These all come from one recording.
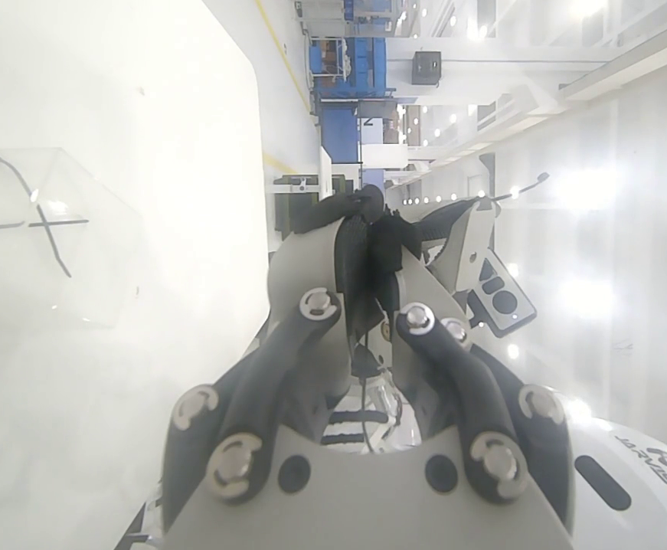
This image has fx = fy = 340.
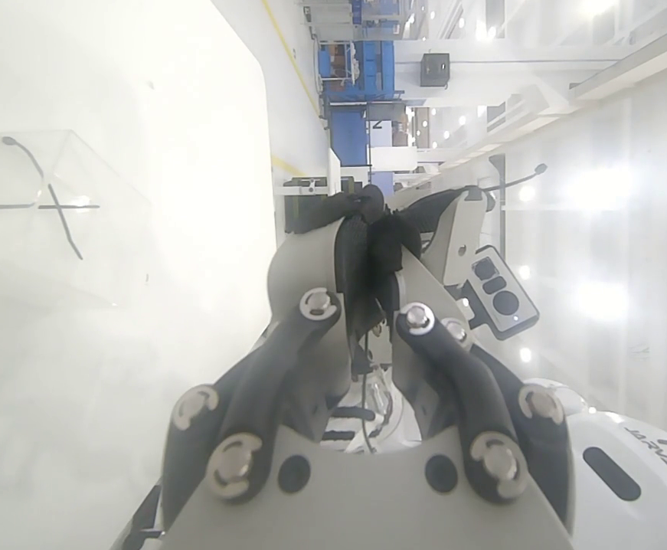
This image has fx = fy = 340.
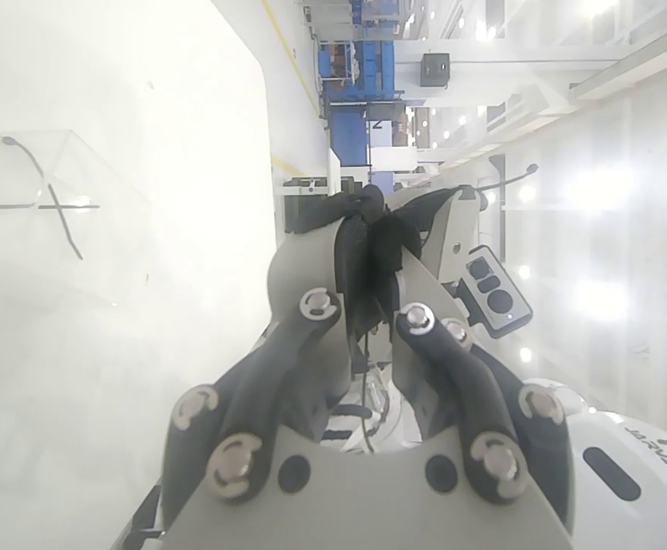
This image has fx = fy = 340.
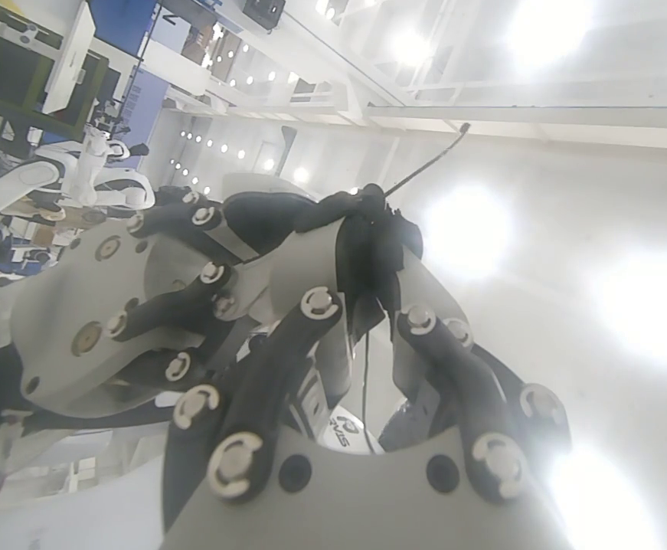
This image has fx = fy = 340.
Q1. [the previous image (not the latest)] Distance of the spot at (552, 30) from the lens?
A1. 3.74 metres

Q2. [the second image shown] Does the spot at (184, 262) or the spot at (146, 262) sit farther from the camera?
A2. The spot at (184, 262)

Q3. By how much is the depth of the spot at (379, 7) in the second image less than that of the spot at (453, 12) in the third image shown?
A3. 0.79 metres

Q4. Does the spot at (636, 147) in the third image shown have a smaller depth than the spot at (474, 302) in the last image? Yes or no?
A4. No

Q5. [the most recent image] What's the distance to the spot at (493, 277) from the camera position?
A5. 2.57 metres

